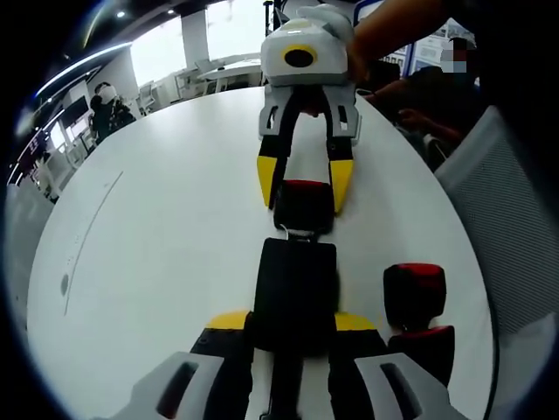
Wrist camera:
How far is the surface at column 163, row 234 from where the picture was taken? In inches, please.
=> Roughly 6.4 inches.
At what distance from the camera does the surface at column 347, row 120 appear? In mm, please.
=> Maybe 147 millimetres.
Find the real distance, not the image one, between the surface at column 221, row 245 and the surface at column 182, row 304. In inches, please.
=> It comes to 2.5 inches.
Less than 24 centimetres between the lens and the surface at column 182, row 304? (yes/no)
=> yes
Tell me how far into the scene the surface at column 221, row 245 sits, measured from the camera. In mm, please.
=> Approximately 158 millimetres.
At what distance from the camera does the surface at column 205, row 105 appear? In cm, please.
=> Depth: 40.6 centimetres.
